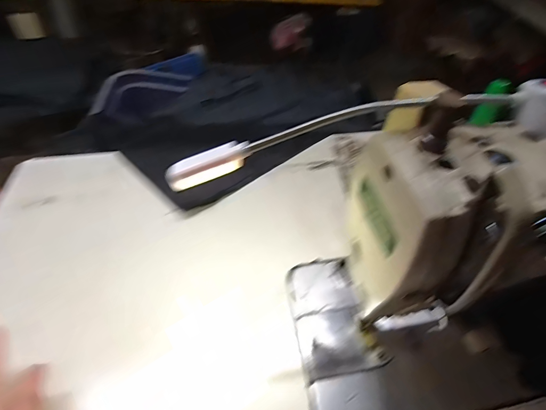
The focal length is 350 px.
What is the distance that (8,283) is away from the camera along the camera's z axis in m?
0.400

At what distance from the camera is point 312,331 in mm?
366

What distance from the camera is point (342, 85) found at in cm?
170.4

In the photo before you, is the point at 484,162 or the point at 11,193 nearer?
the point at 484,162

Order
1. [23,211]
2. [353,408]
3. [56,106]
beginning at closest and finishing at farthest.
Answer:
[353,408] → [23,211] → [56,106]

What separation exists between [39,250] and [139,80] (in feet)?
1.720

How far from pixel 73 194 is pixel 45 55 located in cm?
145.9

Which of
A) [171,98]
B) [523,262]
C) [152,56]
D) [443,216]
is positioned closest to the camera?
[443,216]

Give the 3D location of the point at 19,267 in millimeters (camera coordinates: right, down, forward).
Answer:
(-273, 66, 415)

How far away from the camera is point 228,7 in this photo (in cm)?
137.1

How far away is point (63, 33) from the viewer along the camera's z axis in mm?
1484

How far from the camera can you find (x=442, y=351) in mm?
348

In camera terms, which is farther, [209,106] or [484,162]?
[209,106]

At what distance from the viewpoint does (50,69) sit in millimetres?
1612

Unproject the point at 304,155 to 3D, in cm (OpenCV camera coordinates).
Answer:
(5.4, -8.1, 55.2)

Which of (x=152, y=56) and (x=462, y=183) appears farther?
(x=152, y=56)

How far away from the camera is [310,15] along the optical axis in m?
1.465

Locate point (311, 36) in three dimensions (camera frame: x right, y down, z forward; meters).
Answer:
(0.186, -0.786, 1.541)

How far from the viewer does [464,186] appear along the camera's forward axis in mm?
174

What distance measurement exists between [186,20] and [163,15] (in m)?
0.115

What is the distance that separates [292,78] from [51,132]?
0.871m

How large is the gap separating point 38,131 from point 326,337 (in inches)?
49.25

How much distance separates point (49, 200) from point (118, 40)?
2.170 m
